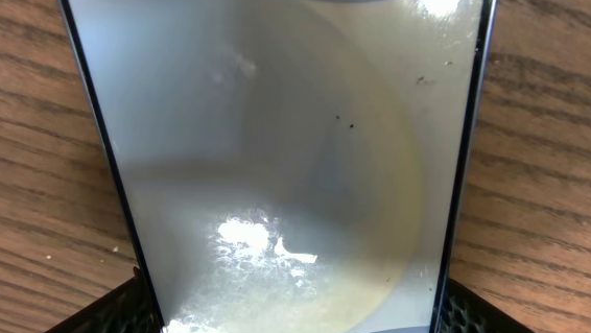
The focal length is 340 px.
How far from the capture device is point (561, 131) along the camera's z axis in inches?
2.95

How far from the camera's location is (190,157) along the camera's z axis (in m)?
0.074

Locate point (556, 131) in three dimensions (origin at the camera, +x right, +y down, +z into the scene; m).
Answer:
(0.059, -0.008, 0.075)

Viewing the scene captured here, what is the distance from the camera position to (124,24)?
64 mm

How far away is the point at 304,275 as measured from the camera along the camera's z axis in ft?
0.272

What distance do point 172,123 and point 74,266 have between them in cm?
5.7

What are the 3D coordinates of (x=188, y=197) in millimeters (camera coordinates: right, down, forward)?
(-24, 7, 77)

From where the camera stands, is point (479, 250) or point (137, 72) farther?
point (479, 250)

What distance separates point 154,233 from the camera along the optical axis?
0.082 m

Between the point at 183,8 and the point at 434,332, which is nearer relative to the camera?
the point at 183,8

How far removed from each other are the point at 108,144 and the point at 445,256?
0.271 ft

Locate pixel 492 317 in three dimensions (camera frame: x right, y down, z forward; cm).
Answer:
(4.1, 3.1, 6.8)

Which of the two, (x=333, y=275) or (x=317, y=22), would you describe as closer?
(x=317, y=22)

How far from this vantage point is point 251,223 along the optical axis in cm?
7.8

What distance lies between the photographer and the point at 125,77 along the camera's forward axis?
2.68 inches

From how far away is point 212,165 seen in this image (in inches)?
2.90

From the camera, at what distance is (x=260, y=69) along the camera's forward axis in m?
0.065

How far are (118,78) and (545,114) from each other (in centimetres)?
9.1

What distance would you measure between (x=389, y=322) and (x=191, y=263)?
5.4 cm

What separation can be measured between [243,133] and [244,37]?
0.061 ft
